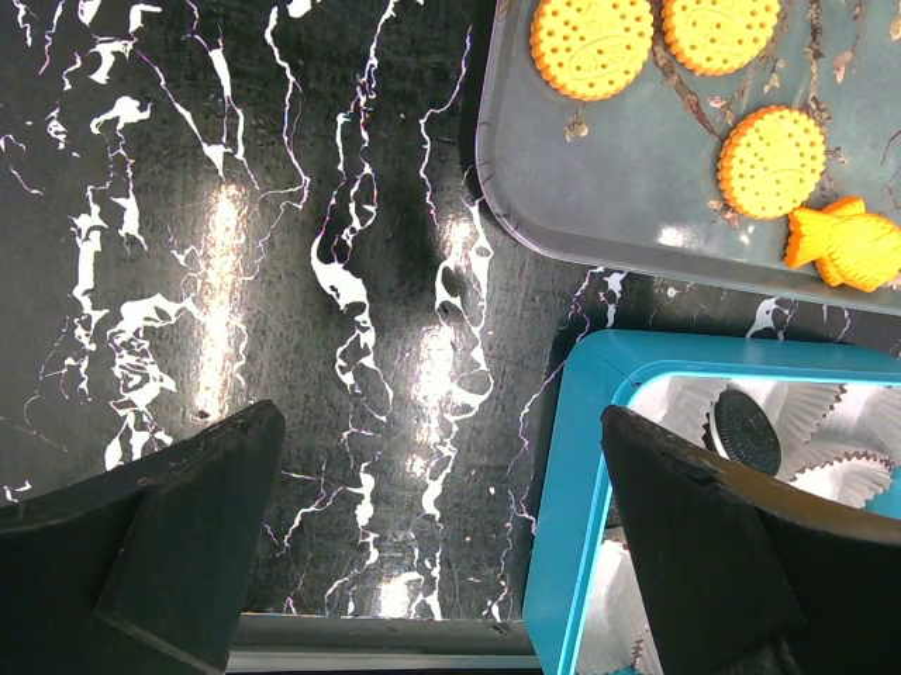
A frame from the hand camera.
- With y growing downward, would a filter keeping objects whose y is smaller than the y of the black round cookie at (742, 435) keep the fish-shaped cookie at (852, 245)?
- yes
- If a scanner read this picture from top to bottom, which of the black round cookie at (742, 435) or the fish-shaped cookie at (852, 245) would get scanned last?
- the black round cookie
